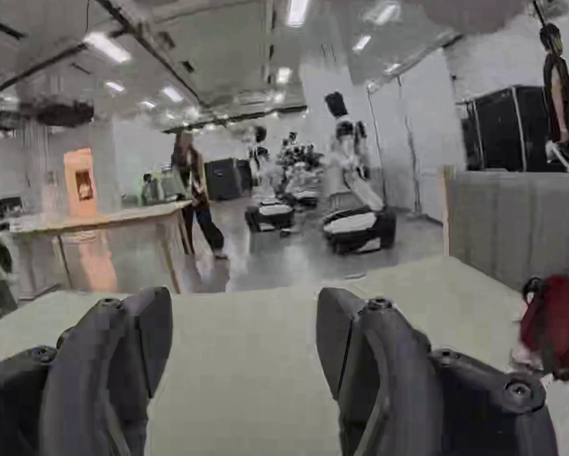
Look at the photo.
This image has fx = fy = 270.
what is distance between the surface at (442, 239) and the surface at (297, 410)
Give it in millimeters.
roughly 2453 mm
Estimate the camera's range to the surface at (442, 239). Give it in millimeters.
Around 2394 mm.
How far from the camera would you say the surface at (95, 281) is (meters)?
2.579 m, roughly.
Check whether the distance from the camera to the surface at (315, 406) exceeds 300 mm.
yes
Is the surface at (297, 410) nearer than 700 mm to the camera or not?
yes
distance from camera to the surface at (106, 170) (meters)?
I'd say 6.068 m.
